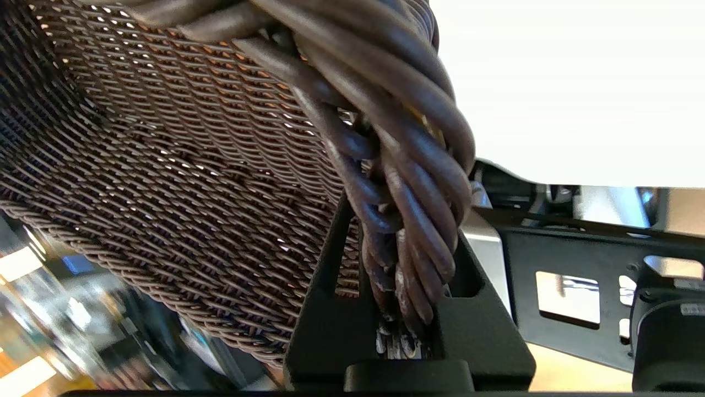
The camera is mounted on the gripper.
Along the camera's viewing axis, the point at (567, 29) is 29.1cm out.
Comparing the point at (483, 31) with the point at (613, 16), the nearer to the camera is the point at (613, 16).
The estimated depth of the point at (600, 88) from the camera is 29.3cm.
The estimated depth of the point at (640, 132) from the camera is 28.6cm.
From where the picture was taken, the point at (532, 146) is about 33.6cm away.
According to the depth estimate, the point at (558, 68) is 30.4cm from the camera.
